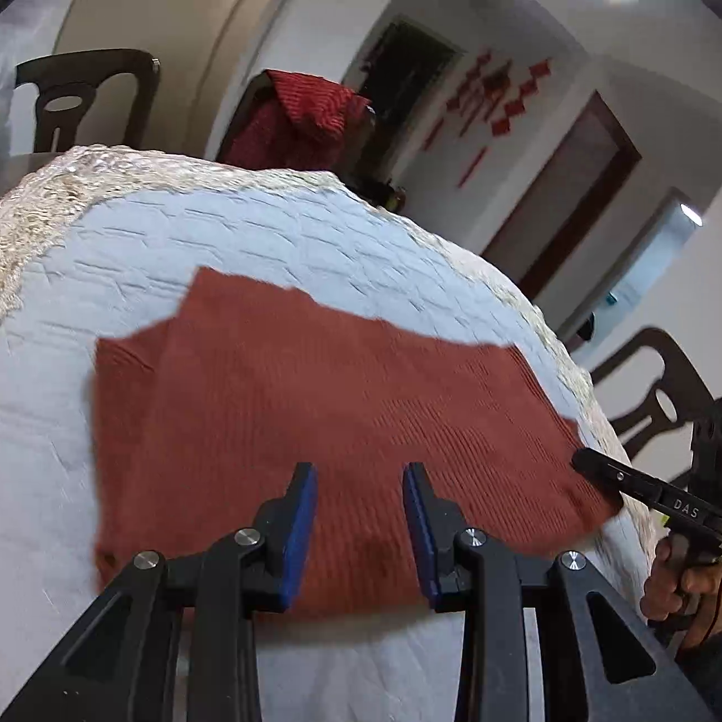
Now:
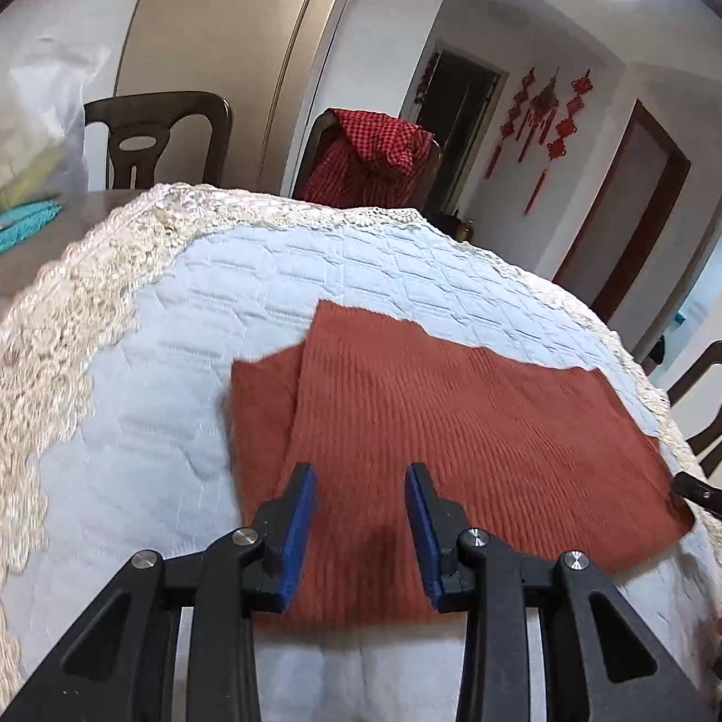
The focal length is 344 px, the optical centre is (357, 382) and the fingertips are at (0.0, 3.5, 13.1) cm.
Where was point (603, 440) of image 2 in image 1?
[513, 423]
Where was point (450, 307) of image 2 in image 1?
[352, 274]
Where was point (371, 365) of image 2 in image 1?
[246, 339]
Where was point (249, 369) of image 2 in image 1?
[112, 347]
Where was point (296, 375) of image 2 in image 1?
[161, 353]
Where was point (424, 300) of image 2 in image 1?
[324, 266]
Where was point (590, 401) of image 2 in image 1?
[502, 381]
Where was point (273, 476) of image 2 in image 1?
[129, 465]
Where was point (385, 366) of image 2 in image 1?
[262, 341]
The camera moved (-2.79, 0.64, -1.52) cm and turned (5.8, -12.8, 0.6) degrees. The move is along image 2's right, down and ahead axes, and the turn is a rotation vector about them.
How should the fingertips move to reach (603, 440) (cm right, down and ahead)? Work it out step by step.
In image 1: (513, 423)
Lens distortion: too large to triangulate
Depth ≈ 21.9 cm
Right of the camera ≈ 19.5 cm
Down from the camera ≈ 4.6 cm
From the fingertips = (right, down, depth) - fingertips = (19.5, 4.6, 21.9) - (0.0, 3.5, 13.1) = (19.5, 1.1, 8.8) cm
Would closing now pinch that exact spot? no
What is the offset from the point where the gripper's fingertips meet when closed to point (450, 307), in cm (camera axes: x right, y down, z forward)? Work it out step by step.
In image 1: (352, 274)
Lens distortion: too large to triangulate
Depth ≈ 32.1 cm
Right of the camera ≈ 9.1 cm
Down from the camera ≈ -7.3 cm
From the fingertips = (right, down, depth) - fingertips = (9.1, -7.3, 32.1) - (0.0, 3.5, 13.1) = (9.1, -10.8, 19.0) cm
Would closing now pinch that exact spot? no
